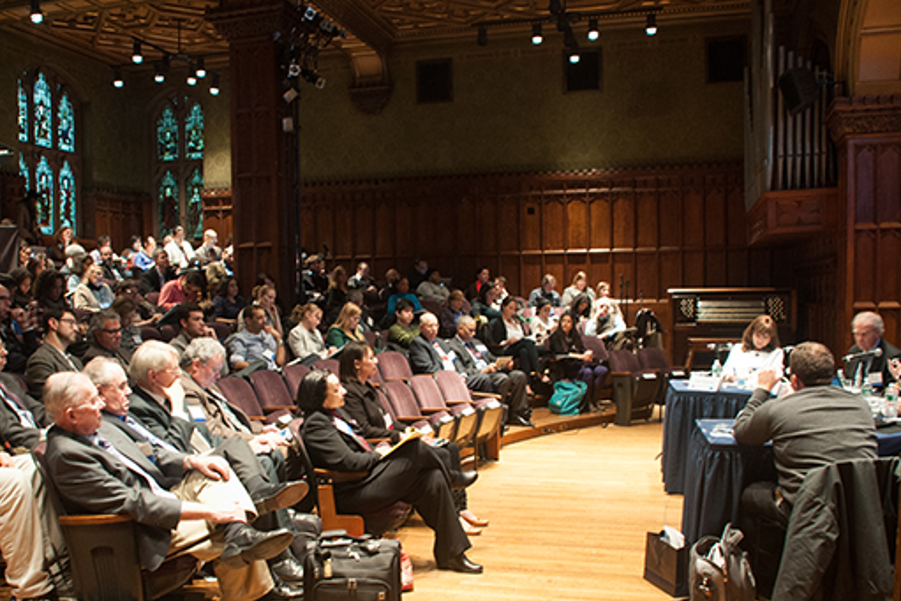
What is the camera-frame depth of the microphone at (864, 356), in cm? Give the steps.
Edge pixels: (844, 357), (886, 357)
Physical span across the line of sight ~ 24.8 cm
Apparent span = 886 - 844 = 42 px
Focal length ~ 860 px
Distance = focal length * physical span / apparent span = 860 * 24.8 / 42 = 507.8 cm
